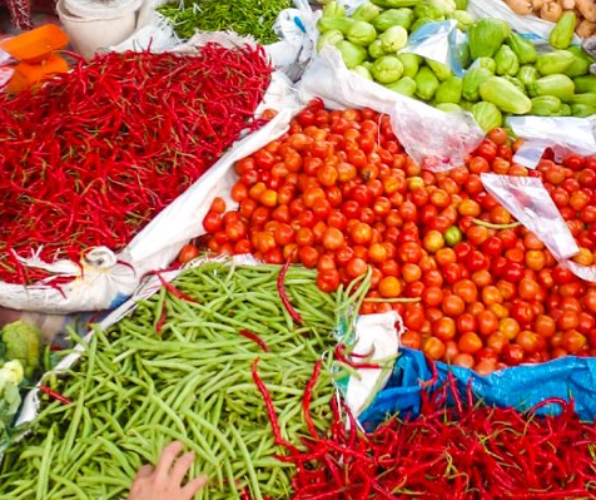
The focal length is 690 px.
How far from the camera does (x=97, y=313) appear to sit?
2.72 metres

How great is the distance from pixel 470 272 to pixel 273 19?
6.88 feet

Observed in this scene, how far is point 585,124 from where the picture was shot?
3.48m

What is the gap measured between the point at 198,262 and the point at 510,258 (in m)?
1.26

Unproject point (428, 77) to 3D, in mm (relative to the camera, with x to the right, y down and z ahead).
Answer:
(693, -911, 3657)

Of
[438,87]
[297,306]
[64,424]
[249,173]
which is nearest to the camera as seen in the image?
[64,424]

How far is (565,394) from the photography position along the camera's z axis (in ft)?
7.75

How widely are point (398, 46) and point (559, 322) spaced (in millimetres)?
1792

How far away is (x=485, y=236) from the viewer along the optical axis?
285 centimetres

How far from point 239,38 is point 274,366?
217 cm

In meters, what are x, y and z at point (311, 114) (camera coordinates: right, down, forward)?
(0.07, -0.66, 3.39)

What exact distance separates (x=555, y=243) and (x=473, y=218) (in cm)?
35

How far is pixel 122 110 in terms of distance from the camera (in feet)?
9.48

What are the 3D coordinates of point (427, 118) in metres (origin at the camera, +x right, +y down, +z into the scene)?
(0.63, -0.64, 3.37)

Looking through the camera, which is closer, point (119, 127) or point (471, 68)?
point (119, 127)

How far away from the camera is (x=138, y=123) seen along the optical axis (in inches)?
115

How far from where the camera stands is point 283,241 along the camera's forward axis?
9.06ft

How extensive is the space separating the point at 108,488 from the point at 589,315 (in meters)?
1.87

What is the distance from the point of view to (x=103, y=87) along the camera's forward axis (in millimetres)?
2965

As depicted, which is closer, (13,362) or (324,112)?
(13,362)

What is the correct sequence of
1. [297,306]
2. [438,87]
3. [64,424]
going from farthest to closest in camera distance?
[438,87] > [297,306] > [64,424]

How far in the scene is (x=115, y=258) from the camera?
261 centimetres
